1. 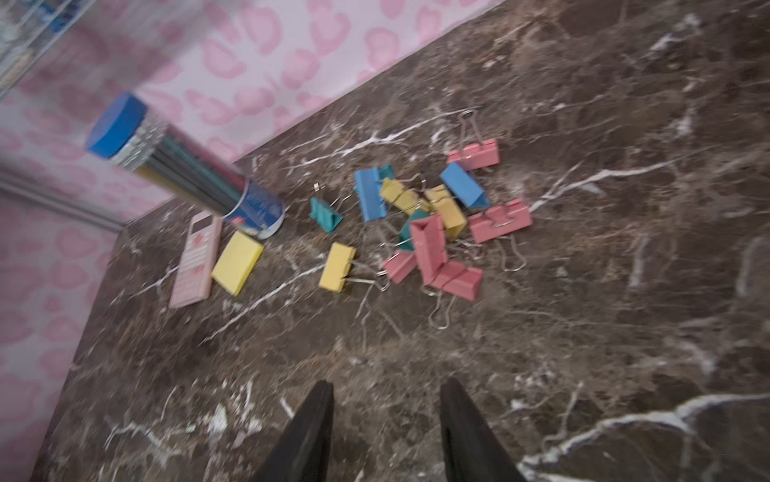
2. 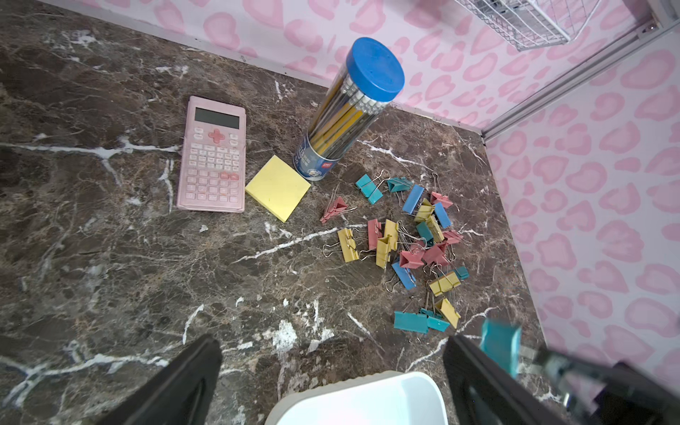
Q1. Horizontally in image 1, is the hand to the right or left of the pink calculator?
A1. right

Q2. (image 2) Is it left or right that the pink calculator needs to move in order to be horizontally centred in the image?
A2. right

